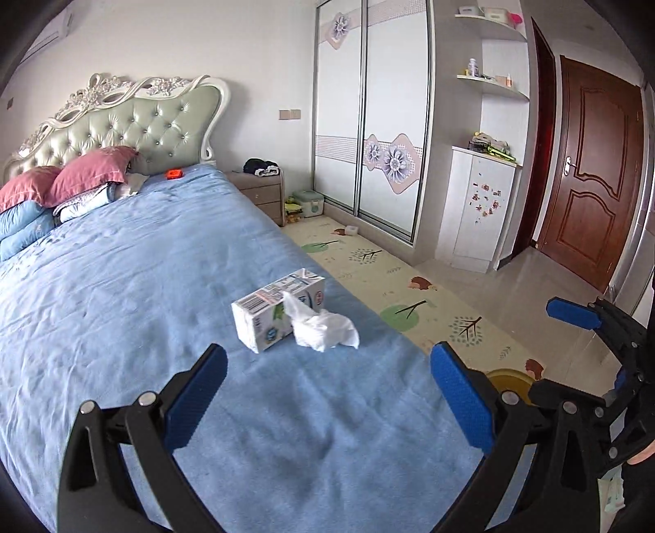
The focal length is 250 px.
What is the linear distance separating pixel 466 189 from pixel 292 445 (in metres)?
1.46

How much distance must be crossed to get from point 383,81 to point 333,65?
0.58 m

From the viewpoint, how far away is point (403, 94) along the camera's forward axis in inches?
43.97

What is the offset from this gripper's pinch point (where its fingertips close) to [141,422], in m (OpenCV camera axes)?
(-0.057, 0.010, -0.080)

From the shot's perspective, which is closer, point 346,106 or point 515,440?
point 515,440

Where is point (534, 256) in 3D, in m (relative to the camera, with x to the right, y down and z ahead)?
(1.883, -0.170, 1.729)

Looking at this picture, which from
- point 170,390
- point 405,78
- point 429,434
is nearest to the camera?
point 170,390

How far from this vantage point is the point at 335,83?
151.3 centimetres

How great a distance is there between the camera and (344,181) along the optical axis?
183.0 cm

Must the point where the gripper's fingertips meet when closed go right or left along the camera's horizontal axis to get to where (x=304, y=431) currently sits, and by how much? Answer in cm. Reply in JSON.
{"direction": "left", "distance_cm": 2.1}

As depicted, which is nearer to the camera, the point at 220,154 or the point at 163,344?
the point at 163,344

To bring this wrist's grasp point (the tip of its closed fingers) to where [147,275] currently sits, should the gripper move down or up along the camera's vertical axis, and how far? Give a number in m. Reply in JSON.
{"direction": "up", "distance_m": 0.035}

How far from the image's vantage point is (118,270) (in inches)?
15.31

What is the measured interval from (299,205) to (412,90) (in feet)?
4.16

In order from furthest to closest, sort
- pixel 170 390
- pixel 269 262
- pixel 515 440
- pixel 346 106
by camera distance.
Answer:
1. pixel 346 106
2. pixel 269 262
3. pixel 170 390
4. pixel 515 440

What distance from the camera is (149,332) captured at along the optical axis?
0.27 metres

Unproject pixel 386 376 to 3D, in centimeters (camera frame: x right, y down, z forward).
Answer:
(5.9, 10.4, 24.1)

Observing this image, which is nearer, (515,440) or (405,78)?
(515,440)

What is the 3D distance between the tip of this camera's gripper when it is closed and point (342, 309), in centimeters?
20.8

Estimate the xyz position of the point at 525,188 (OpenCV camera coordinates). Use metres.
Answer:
(1.324, -0.583, 1.237)

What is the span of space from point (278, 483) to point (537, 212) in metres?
2.65

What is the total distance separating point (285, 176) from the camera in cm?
205.8

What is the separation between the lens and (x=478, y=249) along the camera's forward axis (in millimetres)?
1355

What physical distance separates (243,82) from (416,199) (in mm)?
1574

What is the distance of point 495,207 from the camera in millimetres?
1189

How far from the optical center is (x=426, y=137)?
1.11m

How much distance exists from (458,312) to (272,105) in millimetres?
1977
